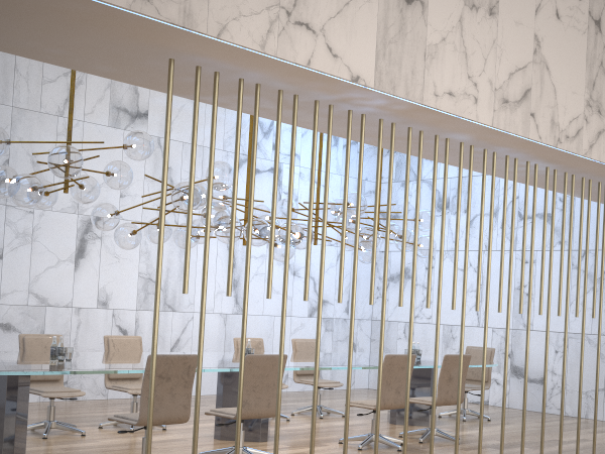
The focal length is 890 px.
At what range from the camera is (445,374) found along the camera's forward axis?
9.74 metres

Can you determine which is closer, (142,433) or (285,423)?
(142,433)

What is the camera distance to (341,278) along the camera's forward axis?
14.8ft

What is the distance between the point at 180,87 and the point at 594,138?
2806 mm

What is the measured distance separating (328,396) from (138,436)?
214 inches

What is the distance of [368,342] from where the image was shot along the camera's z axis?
16.1 metres

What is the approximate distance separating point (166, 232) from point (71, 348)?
5.85 ft

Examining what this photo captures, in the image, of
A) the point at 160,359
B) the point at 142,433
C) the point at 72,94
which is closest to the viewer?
the point at 160,359

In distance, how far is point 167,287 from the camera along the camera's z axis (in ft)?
43.1

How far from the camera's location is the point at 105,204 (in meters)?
8.94

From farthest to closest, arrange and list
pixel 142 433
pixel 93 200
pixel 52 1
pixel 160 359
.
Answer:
pixel 142 433, pixel 93 200, pixel 160 359, pixel 52 1

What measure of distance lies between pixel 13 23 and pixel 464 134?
2.65m

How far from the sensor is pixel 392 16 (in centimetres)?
443

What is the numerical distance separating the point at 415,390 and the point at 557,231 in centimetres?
400

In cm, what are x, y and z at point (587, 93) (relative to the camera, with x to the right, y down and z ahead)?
(184, -86, 575)

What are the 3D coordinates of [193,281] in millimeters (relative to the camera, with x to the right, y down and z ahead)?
(-1632, 827, 13438)

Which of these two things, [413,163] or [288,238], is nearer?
[288,238]

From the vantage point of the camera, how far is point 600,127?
19.2 ft

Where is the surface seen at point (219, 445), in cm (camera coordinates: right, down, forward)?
(-83, 219, 889)

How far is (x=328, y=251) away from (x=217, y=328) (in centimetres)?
269

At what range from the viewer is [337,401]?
13666 mm

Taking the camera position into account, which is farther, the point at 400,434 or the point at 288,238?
the point at 400,434

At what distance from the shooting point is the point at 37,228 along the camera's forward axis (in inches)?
463
